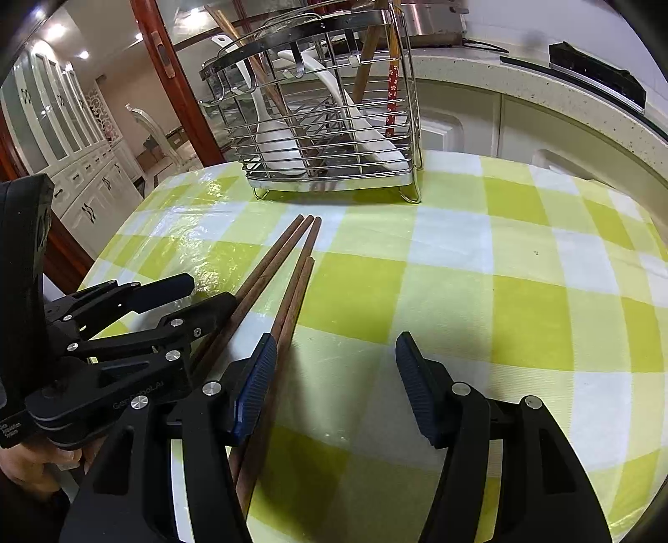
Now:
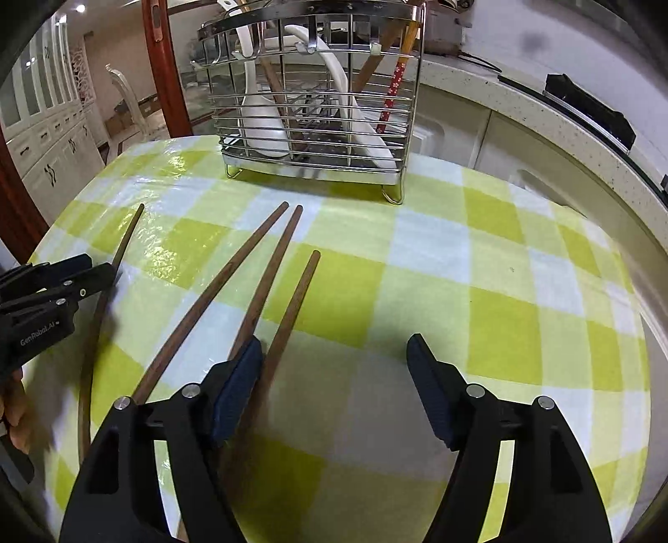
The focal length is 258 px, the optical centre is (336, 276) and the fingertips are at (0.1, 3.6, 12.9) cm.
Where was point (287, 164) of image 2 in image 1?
[307, 180]
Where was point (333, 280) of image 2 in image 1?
[356, 283]
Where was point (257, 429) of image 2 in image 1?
[288, 425]
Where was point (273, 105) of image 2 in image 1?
[286, 128]
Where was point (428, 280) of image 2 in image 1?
[449, 273]
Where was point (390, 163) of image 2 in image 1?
[402, 164]
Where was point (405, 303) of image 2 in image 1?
[427, 298]
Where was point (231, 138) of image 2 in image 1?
[253, 163]
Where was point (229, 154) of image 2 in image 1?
[253, 178]
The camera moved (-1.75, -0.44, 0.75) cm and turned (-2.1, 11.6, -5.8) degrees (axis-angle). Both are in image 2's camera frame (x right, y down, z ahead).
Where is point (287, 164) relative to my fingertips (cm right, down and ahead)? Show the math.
In image 1: (307, 180)
Lens distortion: too large to triangulate
Depth by eye ≈ 17.3 cm
Right of the camera ≈ -3.5 cm
Down from the camera ≈ -8.1 cm
Offset = (right, down, depth) − fingertips = (-3.5, -8.1, 17.3) − (0.1, 3.6, 12.9) = (-3.6, -11.7, 4.4) cm
Between the fingers? no
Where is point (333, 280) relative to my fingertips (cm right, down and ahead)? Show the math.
In image 1: (356, 283)
Lens distortion: small
Corrected for the turn = (356, 283) rotated by (2.1, -11.6, 5.8) degrees = (303, 273)
Disparity in x = 303 − 333 = -30 px
Pixels from centre = 303 − 336 = -33 px
Depth = (focal length × move right − pixels from centre × move ahead) / disparity = (258 × (-1.75) − (-33) × 0.75) / (-30) = (-451.5 − (-24.75)) / (-30) = -426.75 / (-30) = 14.2 cm
Right of the camera = (x − centre x) × depth / focal length = (333 − 336) × 14.2 / 258 = -0.2 cm
Down from the camera = (y − centre y) × depth / focal length = (280 − 276) × 14.2 / 258 = 0.2 cm
Offset = (right, down, depth) − fingertips = (-0.2, 0.2, 14.2) − (0.1, 3.6, 12.9) = (-0.3, -3.4, 1.3) cm
Between the fingers? no
